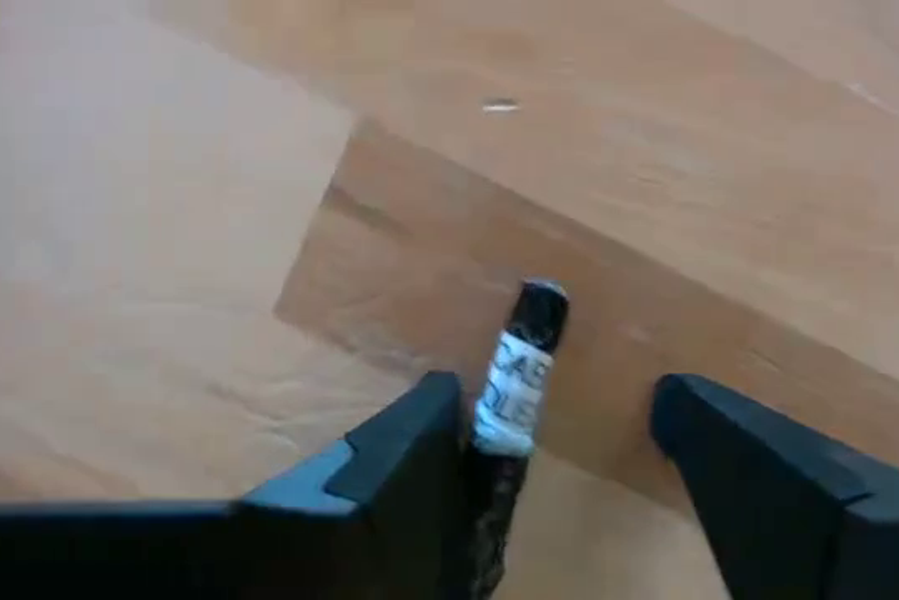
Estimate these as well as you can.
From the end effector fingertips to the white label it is 0.6in.
